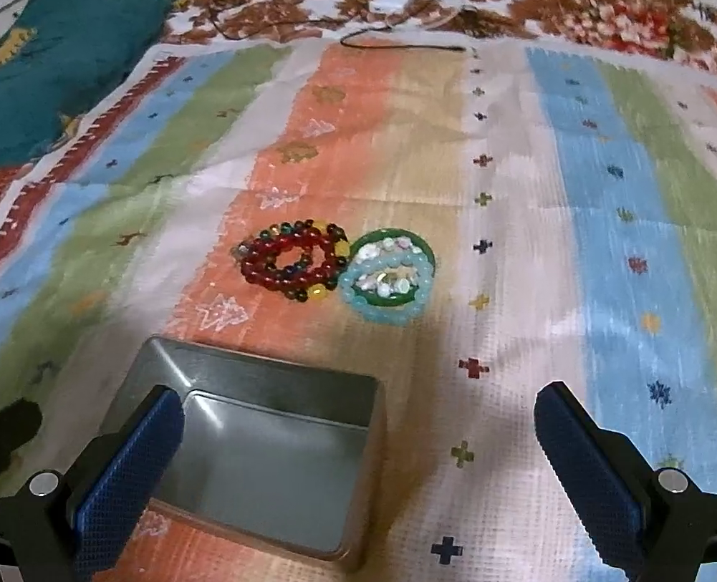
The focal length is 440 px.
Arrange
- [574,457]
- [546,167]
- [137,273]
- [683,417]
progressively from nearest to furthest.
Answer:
[574,457] < [683,417] < [137,273] < [546,167]

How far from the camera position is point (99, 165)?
1.666ft

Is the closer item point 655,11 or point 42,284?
point 42,284

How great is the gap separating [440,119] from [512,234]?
20.2cm

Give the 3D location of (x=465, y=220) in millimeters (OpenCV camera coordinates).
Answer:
(92, -60, 368)

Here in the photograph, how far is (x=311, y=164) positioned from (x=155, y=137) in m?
0.26

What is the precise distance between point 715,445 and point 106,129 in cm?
80.8

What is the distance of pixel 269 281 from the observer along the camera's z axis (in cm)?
34.4

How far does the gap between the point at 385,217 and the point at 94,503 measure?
0.34 metres

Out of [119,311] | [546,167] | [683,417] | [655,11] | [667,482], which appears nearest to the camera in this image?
[667,482]

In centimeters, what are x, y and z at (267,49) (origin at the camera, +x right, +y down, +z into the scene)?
(-16.0, -41.8, 67.1)

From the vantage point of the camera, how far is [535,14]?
2.191 feet

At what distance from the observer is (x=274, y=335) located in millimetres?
315

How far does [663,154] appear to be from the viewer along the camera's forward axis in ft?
1.33

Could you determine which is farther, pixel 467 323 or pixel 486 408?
pixel 467 323

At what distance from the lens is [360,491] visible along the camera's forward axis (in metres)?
0.18

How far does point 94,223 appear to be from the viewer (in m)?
0.42

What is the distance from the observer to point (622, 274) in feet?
1.02

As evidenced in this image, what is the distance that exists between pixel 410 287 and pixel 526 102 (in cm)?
33.0

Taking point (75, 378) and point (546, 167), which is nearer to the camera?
point (75, 378)

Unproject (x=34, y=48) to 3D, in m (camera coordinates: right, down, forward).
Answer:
(-0.678, -0.491, 0.620)

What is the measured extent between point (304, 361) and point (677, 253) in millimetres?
334

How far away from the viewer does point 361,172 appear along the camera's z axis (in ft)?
1.40
